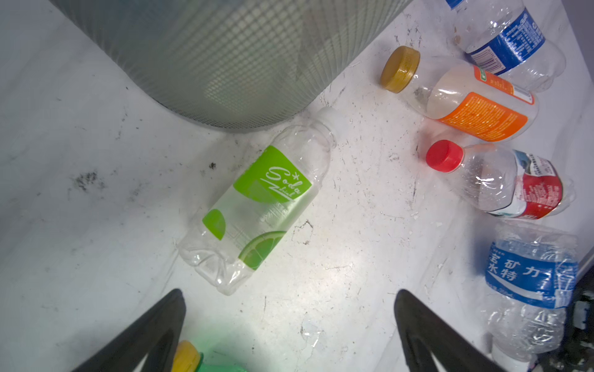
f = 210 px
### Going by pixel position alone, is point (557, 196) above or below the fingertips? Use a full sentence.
In the photo, point (557, 196) is above the fingertips.

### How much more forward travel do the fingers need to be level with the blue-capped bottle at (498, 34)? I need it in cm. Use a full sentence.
The along-axis distance from the fingertips to the blue-capped bottle at (498, 34) works out to 21.7 centimeters.

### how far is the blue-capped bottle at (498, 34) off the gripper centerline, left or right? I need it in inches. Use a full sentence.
The side offset from the fingertips to the blue-capped bottle at (498, 34) works out to 9.3 inches to the right.

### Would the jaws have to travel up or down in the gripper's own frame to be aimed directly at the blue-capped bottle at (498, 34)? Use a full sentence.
To aim directly at the blue-capped bottle at (498, 34), the end effector must shift, in its own frame, up.

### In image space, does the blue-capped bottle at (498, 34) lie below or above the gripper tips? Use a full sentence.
The blue-capped bottle at (498, 34) appears above the gripper tips in the camera image.

